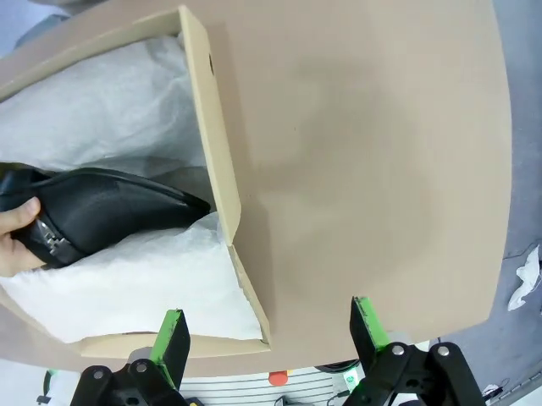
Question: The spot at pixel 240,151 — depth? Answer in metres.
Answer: about 0.359 metres

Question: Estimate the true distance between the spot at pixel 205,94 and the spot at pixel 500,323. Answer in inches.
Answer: about 84.8 inches

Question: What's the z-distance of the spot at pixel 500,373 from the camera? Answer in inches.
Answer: about 65.5 inches

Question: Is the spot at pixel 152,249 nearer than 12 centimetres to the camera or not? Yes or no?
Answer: no

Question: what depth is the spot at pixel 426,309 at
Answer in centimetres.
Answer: about 43.4 centimetres

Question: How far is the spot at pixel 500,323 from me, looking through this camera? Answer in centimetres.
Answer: about 148.9 centimetres

